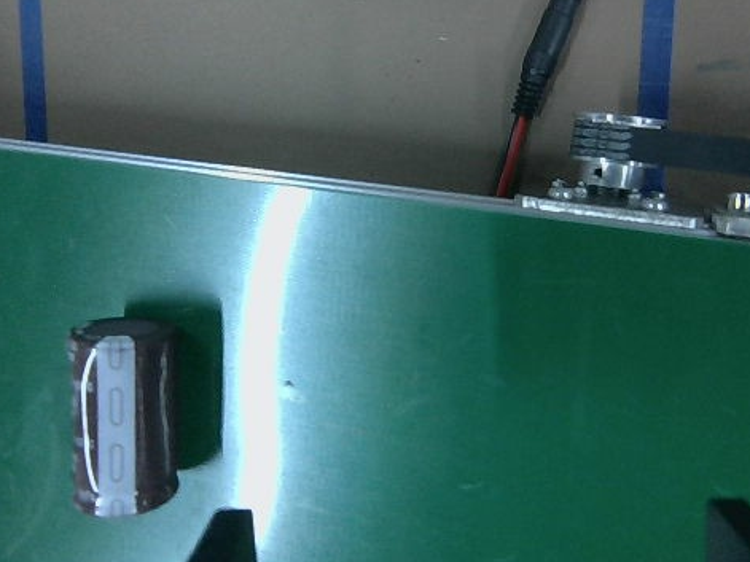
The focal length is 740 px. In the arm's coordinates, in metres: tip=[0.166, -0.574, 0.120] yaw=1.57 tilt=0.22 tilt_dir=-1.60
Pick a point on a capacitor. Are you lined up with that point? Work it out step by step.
Capacitor: at (121, 357)
Where the gripper would land: (502, 440)
Gap right in the picture ≈ -0.107 m
Gap up in the picture ≈ 0.024 m
Picture right, in the arm's axes = (cos(yaw), sin(yaw)) = (cos(1.57), sin(1.57)) = (0.001, 1.000)
Picture up, in the arm's axes = (-sin(yaw), cos(yaw)) = (-1.000, 0.001)
Move = gap right · picture right + gap up · picture up = -0.107 · (0.001, 1.000) + 0.024 · (-1.000, 0.001) = (-0.024, -0.107) m
Target = tip + move = (0.166, -0.574) + (-0.024, -0.107) = (0.142, -0.681) m
Length of the move = √((-0.024)² + (-0.107)²) = 0.110 m
Lined up (within 0.02 m)? 0.110 ≥ 0.02, so no
